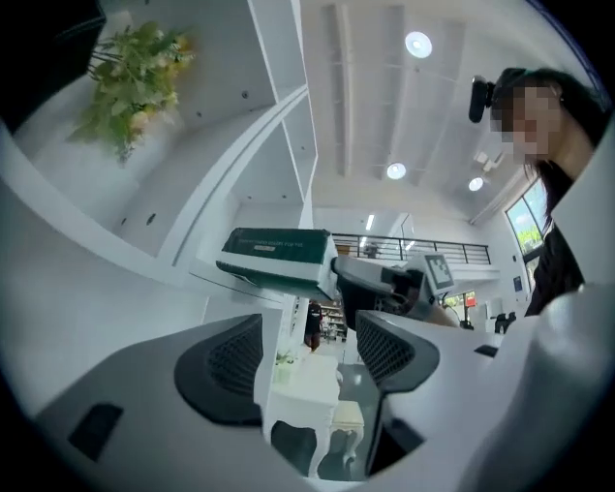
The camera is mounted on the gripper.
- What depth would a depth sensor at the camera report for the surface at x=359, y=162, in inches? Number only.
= 187
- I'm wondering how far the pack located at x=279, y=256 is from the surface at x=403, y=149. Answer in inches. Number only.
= 236
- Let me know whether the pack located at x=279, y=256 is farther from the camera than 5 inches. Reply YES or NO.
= YES
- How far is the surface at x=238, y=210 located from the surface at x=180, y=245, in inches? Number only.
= 17
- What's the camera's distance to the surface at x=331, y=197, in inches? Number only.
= 226
